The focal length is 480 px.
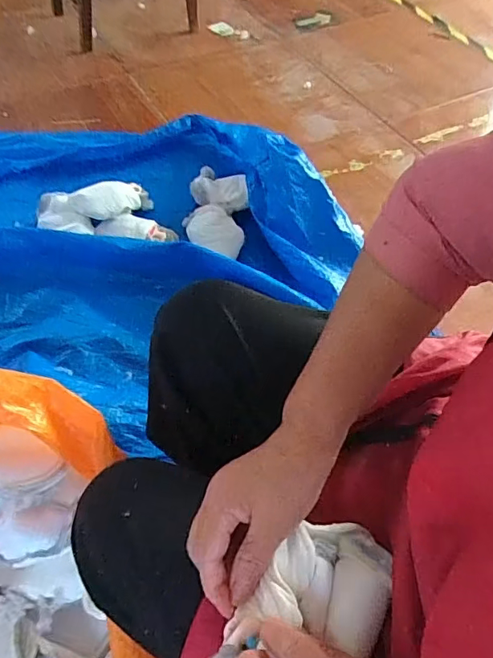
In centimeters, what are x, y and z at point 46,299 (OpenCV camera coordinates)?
(-40.7, -6.0, 99.0)

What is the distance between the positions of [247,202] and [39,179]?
1.681ft

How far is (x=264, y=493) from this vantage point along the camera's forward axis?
12.81 inches

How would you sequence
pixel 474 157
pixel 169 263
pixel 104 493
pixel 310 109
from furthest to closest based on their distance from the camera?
pixel 310 109
pixel 169 263
pixel 104 493
pixel 474 157

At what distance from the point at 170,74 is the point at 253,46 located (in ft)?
1.09

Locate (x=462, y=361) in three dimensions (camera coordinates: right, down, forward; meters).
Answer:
(0.186, 0.028, 0.412)

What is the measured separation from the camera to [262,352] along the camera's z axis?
459 millimetres

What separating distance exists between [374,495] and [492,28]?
2110mm

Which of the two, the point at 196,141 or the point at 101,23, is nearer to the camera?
the point at 196,141

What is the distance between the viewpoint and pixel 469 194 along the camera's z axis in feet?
1.00

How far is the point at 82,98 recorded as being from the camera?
1.38 m

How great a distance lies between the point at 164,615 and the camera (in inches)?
17.04

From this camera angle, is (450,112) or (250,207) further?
(450,112)

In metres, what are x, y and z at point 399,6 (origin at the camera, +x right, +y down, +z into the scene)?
(0.550, -1.159, 1.744)

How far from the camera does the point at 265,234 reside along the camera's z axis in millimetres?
1073

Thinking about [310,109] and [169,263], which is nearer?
[169,263]

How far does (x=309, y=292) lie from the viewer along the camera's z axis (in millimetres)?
948

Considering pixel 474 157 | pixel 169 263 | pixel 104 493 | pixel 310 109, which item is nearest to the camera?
pixel 474 157

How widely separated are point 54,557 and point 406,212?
55.0 cm

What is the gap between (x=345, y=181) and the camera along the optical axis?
1.26 meters

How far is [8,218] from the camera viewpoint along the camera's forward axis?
1.12 metres

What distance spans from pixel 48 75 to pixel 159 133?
1.323ft

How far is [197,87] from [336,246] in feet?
2.35
